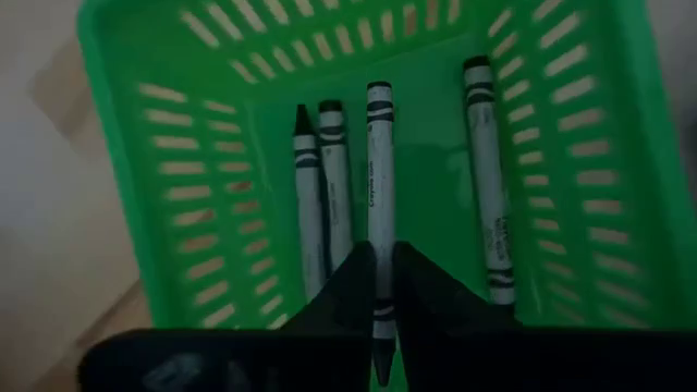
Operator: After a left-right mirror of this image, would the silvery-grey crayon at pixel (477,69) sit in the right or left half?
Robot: Left.
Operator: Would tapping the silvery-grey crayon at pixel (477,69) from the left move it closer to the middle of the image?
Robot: No.
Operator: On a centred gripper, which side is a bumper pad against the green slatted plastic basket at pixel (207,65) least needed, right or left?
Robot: Right.
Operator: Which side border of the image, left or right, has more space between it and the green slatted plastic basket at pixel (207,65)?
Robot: Right.
